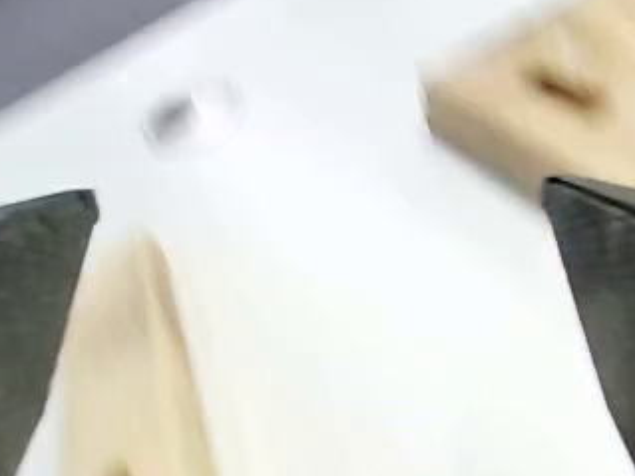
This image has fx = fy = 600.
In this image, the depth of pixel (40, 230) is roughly 8 cm.
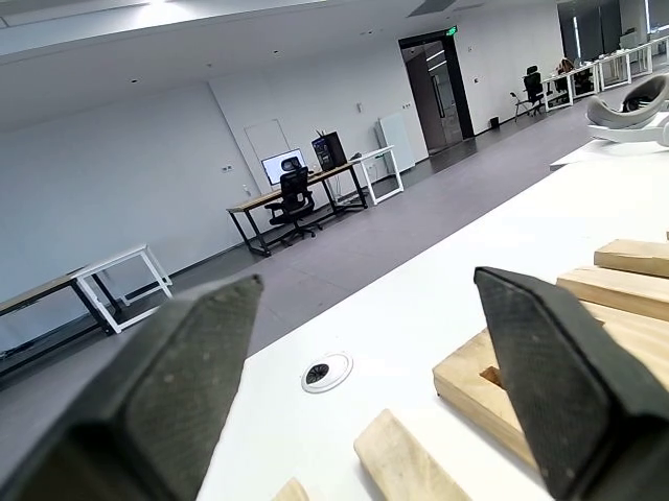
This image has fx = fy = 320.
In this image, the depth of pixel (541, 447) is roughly 7 cm.
